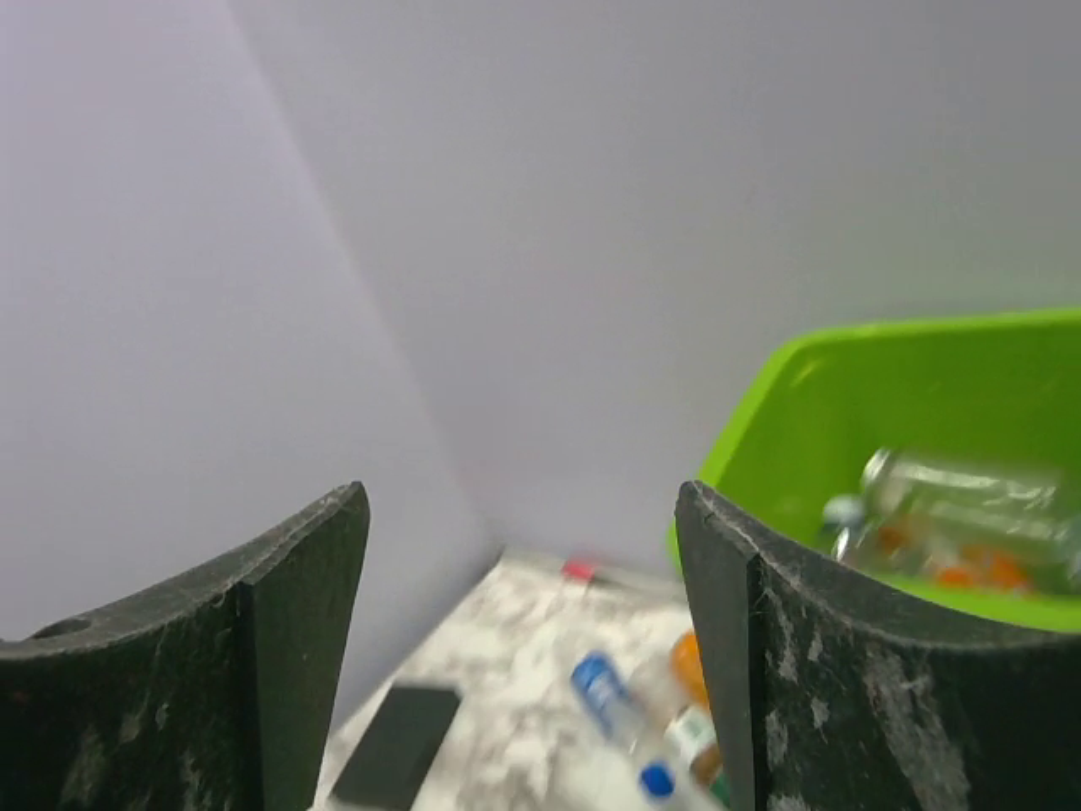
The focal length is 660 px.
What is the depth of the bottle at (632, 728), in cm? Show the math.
Actual size ≈ 4.7 cm
Opposite edges: (612, 741), (648, 718)
Size in the image = sqrt((648 - 612)^2 + (741 - 718)^2) = 43 px
Distance = focal length * actual size / size in the image = 660 * 4.7 / 43 = 72.1 cm
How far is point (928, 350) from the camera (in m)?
0.50
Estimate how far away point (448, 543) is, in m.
1.06
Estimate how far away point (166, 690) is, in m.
0.07
